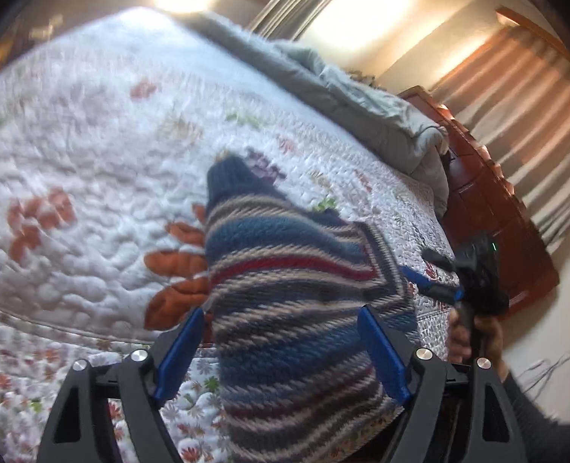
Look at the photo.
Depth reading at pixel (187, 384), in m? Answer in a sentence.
The camera is separated from pixel (187, 384) by 0.136 m.

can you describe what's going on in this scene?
a striped knit item is lying on a bed with a quilted floral cover, with black and blue gripper fingers in front of it. on the right, a hand is holding another black and blue device near the knit. a bunched-up grey cover, a wooden headboard and some curtains are in the background.

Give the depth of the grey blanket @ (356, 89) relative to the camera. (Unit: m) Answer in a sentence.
Along the camera's viewing axis, the grey blanket @ (356, 89) is 0.916 m out.

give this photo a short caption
grippers around a striped knit on a floral bed

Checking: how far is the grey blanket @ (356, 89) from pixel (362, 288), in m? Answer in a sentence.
The segment joining the grey blanket @ (356, 89) and pixel (362, 288) has a length of 1.046 m.

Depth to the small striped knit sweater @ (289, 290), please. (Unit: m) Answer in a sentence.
The camera is separated from the small striped knit sweater @ (289, 290) by 0.148 m.

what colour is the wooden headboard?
reddish brown

